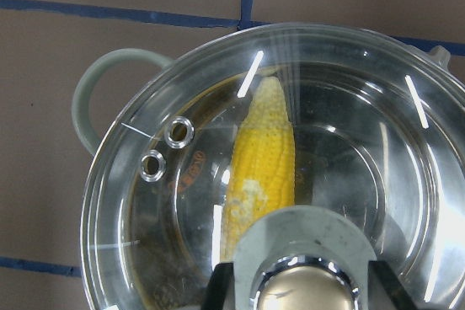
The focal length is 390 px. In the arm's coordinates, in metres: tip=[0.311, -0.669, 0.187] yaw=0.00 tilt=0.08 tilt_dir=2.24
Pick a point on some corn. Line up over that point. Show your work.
Corn: at (261, 183)
Going straight down, the gripper lands at: (300, 281)
Offset right in the picture ≈ -0.022 m
Offset up in the picture ≈ 0.026 m
Picture right, in the arm's axes = (cos(yaw), sin(yaw)) = (cos(0.00), sin(0.00)) = (1.000, 0.000)
Picture up, in the arm's axes = (-sin(yaw), cos(yaw)) = (0.000, 1.000)
Move = offset right * picture right + offset up * picture up = -0.022 * (1.000, 0.000) + 0.026 * (0.000, 1.000) = (-0.022, 0.026) m
Goal = tip + move = (0.311, -0.669) + (-0.022, 0.026) = (0.289, -0.643) m
Length of the move = sqrt((-0.022)^2 + 0.026^2) = 0.034 m
Lined up before moving (within 0.02 m)? 0.034 >= 0.02, so no
